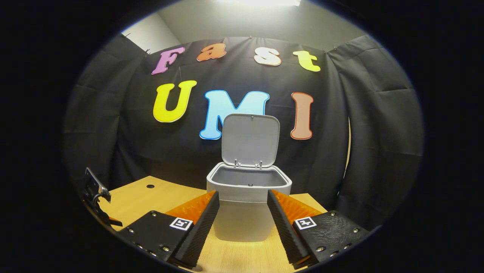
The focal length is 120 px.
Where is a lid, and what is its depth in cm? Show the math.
Location: (249, 130)
Endpoints: (221, 138), (278, 142)
Size in the image = √((278 - 221)² + (142 - 138)²) = 57 px
Actual size ≈ 18.8 cm
Depth = focal length × actual size / size in the image = 120 × 18.8 / 57 = 39.6 cm
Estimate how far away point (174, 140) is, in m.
0.605
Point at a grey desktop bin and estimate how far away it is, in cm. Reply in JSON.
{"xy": [242, 176], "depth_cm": 40.7}
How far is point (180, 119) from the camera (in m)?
0.597
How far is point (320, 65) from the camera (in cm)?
59.1
